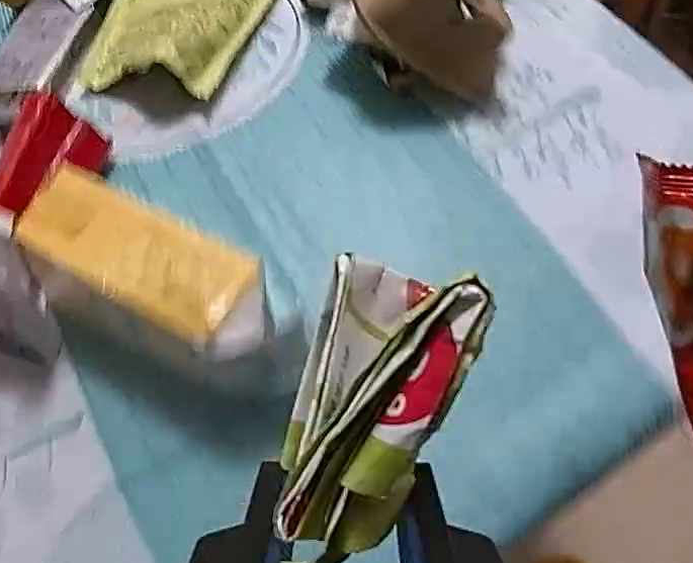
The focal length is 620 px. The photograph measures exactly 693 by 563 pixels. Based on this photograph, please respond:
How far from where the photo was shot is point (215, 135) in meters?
0.371

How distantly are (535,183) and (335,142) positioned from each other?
119 millimetres

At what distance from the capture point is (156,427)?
0.916ft

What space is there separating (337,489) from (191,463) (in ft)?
0.615

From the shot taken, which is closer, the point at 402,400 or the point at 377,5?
the point at 402,400

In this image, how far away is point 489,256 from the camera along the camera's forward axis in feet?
1.046

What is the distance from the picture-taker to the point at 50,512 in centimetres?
25.7

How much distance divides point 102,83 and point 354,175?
18.8 centimetres

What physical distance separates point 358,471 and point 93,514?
209 millimetres

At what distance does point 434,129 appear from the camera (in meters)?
0.366

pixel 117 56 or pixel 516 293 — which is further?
pixel 117 56

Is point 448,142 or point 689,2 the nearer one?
point 448,142

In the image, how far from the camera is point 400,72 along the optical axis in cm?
38.0

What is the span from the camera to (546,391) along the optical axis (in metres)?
0.280

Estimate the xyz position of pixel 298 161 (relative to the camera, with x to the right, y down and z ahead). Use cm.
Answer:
(-2.8, -7.0, 35.7)

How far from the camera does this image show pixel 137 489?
263 millimetres

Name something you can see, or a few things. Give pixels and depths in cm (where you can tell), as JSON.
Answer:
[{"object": "gold-green pouch", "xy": [189, 18], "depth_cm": 40.3}, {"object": "yellow box", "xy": [133, 261]}, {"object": "red carton", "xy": [47, 149], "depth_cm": 31.9}, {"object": "brown pulp tray", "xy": [436, 8], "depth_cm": 33.7}, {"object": "folded green-and-white wrapper", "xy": [385, 398], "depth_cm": 10.3}]

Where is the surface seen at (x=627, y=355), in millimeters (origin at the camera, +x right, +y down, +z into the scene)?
(139, 35, 286)
